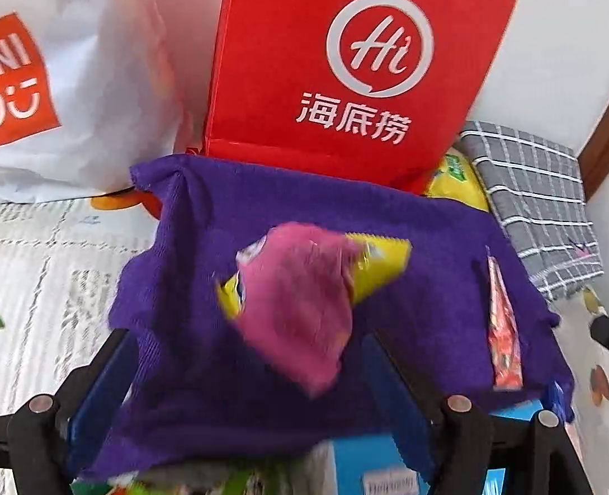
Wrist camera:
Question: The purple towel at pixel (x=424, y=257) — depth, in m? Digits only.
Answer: 0.306

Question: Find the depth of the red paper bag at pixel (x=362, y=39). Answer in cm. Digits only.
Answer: 20.9

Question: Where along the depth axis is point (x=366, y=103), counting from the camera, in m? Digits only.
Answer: 0.251

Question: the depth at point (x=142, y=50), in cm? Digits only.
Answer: 17.9

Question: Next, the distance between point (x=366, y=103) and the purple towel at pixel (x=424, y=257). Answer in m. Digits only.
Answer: 0.146

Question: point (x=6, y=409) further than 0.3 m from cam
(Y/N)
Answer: N

